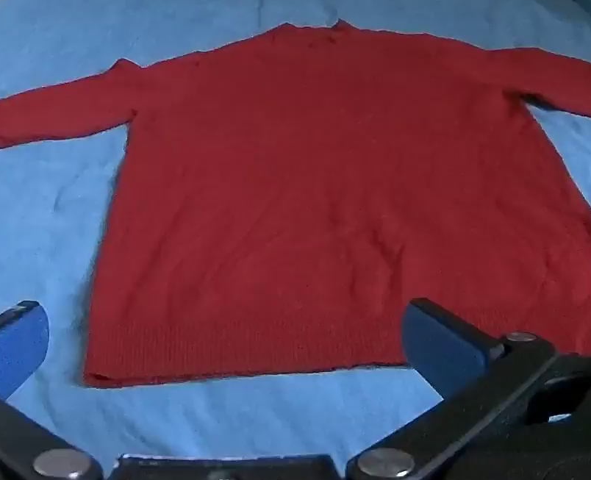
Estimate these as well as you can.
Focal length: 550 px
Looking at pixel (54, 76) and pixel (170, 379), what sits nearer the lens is pixel (170, 379).
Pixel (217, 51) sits 72.0cm from the camera.
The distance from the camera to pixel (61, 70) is 70.8cm.
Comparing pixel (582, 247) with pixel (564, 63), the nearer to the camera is pixel (582, 247).
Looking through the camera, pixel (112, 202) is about 49.3cm away.
